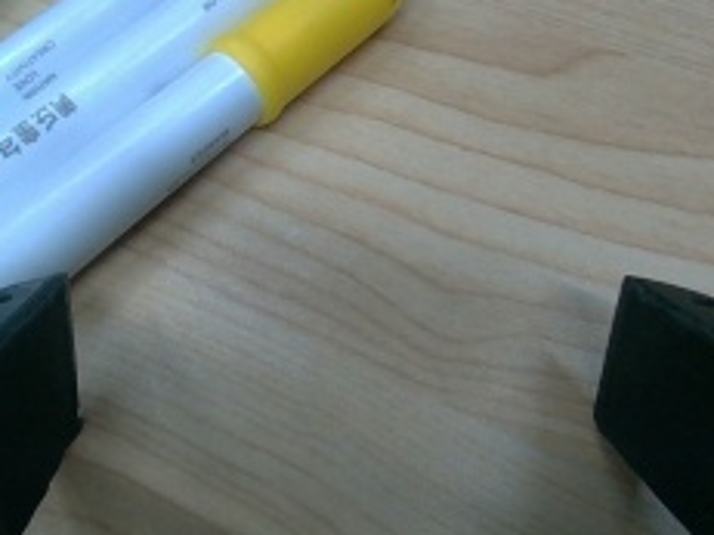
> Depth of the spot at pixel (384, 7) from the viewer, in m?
0.133
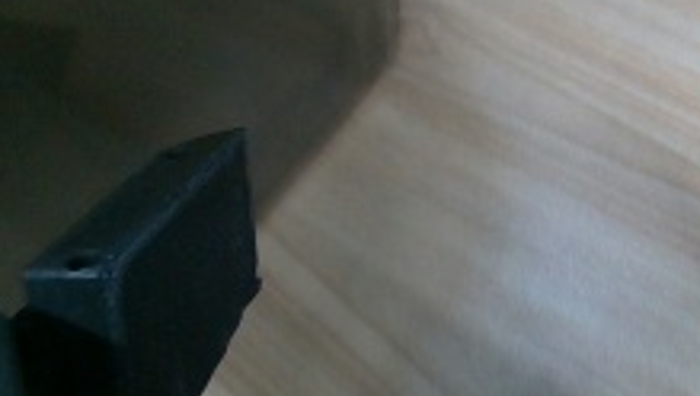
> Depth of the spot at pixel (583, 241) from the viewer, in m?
0.149
